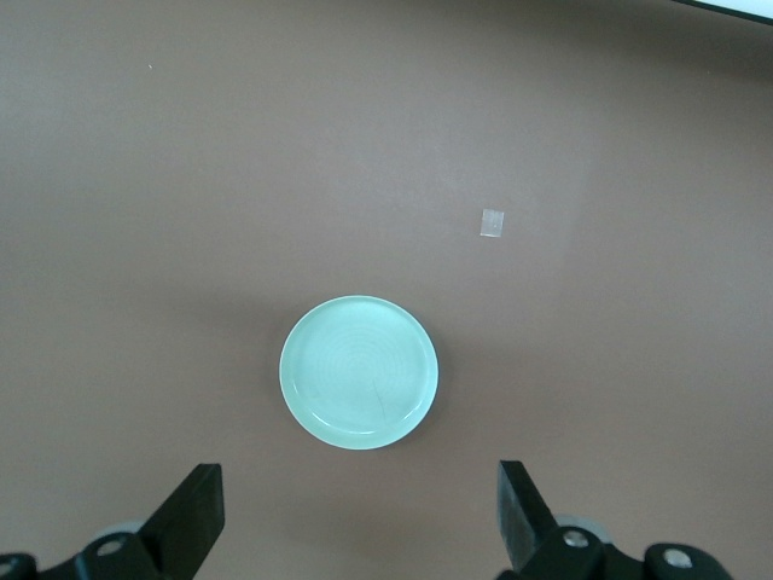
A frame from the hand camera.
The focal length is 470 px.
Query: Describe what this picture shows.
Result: An empty light turquoise plate sits on a plain brownish-grey surface, with a small pale square patch nearby and two black gripper fingers at the bottom edge.
Query: Is the target, the green plate at (359,373), left or right of where the fingers are?
Result: left
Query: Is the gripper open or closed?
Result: It is open.
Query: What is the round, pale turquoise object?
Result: It is a plate.
Query: What's the approach-axis offset to the green plate at (359,373) from the fingertips (cm)? Number only.
Result: 39.1
